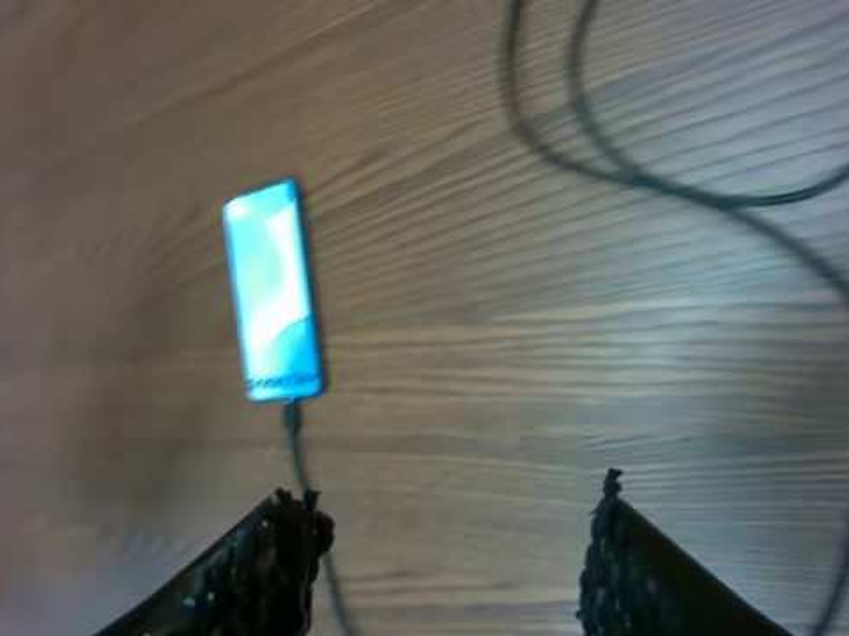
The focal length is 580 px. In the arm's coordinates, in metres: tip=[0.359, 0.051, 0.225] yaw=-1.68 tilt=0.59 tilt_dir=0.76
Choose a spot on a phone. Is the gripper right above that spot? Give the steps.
Phone: at (264, 221)
Spot straight below the gripper: (664, 358)
Gap right in the picture ≈ -0.283 m
Gap up in the picture ≈ 0.083 m
Picture right, in the arm's axes = (cos(yaw), sin(yaw)) = (cos(-1.68), sin(-1.68)) = (-0.109, -0.994)
Picture up, in the arm's axes = (-sin(yaw), cos(yaw)) = (0.994, -0.109)
Move = gap right × picture right + gap up × picture up = -0.283 × (-0.109, -0.994) + 0.083 × (0.994, -0.109) = (0.113, 0.272) m
New position = tip + move = (0.359, 0.051) + (0.113, 0.272) = (0.472, 0.323) m
Length of the move = √(0.113² + 0.272²) = 0.295 m
Lined up (within 0.02 m)? 0.295 ≥ 0.02, so no
